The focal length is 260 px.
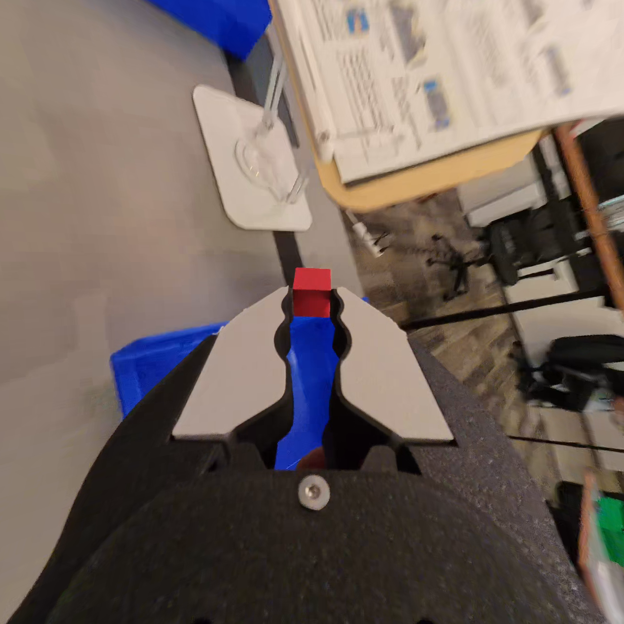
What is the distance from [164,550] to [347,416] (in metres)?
0.044

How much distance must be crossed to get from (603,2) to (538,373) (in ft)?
14.056

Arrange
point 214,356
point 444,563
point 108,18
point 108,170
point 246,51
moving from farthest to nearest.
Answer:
point 246,51 > point 108,18 > point 108,170 > point 214,356 > point 444,563

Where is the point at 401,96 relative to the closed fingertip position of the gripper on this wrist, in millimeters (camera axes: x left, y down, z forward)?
(-95, -220, 137)

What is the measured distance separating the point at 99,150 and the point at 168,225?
100mm

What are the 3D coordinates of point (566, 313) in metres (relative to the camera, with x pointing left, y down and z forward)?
(-3.203, 0.014, 3.298)

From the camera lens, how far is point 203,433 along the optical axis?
0.206 feet

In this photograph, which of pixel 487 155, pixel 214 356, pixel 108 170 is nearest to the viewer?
pixel 214 356

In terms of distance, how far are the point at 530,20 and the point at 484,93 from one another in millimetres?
97

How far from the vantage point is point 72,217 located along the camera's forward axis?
0.265 m

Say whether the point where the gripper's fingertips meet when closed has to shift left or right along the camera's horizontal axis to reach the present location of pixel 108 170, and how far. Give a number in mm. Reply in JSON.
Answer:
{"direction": "left", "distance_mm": 229}

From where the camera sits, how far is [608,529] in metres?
1.434

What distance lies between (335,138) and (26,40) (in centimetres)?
33.6

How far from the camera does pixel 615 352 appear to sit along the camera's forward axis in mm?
2647

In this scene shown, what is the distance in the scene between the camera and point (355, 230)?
1726 mm

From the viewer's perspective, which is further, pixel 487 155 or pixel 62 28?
pixel 62 28

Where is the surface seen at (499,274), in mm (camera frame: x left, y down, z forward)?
(-1508, -299, 2104)

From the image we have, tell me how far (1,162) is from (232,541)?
379 mm

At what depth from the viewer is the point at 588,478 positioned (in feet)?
5.404

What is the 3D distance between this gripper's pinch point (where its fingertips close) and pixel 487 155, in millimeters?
272

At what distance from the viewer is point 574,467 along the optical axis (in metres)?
3.897

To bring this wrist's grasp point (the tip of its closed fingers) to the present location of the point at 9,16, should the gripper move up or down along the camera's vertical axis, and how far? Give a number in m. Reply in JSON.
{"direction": "up", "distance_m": 0.291}

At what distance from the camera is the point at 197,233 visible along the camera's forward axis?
13.56 inches

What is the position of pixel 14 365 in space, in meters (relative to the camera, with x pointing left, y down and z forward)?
(0.249, 0.045, 0.219)

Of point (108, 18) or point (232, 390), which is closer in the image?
point (232, 390)

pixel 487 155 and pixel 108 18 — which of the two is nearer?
pixel 487 155

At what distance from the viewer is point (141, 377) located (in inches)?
10.68
